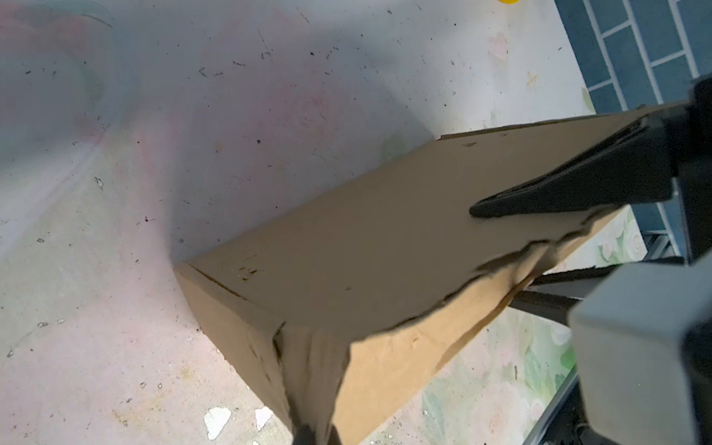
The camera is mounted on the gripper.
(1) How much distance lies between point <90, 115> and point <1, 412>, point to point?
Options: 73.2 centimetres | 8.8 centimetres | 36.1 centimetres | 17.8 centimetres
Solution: 17.8 centimetres
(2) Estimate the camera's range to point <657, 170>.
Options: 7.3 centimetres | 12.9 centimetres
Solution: 12.9 centimetres
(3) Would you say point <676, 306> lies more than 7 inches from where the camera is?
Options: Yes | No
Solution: No
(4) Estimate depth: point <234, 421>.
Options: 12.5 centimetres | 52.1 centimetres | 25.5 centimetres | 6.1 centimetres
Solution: 25.5 centimetres
